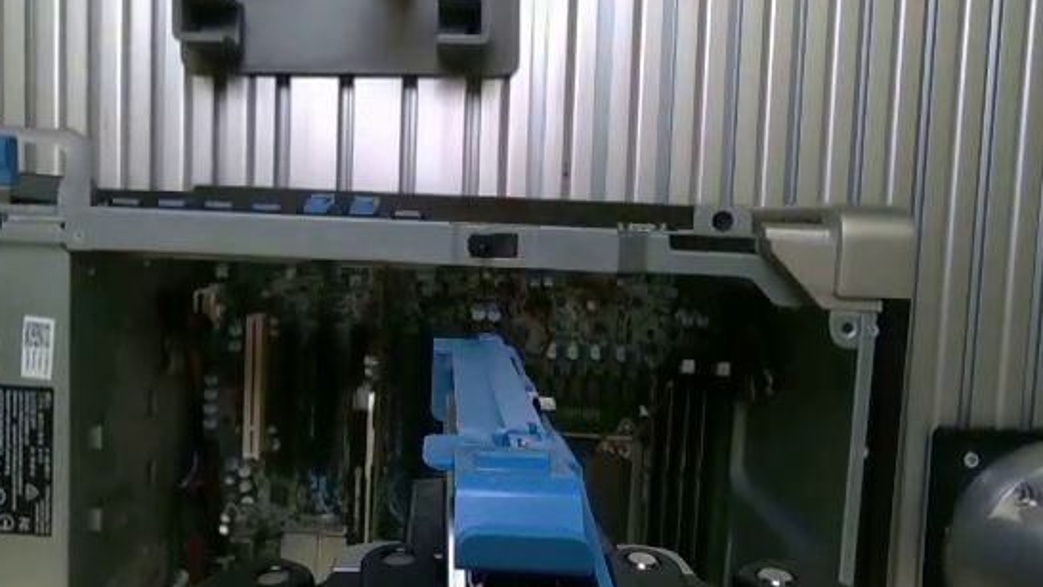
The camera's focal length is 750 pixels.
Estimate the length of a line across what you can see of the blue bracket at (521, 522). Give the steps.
Real span ≈ 1.9 cm
Edge pixels: (455, 534), (589, 511)
Apparent span = √((589 − 455)² + (534 − 511)²) = 136 px
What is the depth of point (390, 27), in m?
0.46
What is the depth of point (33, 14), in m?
0.46
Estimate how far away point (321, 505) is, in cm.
46.0
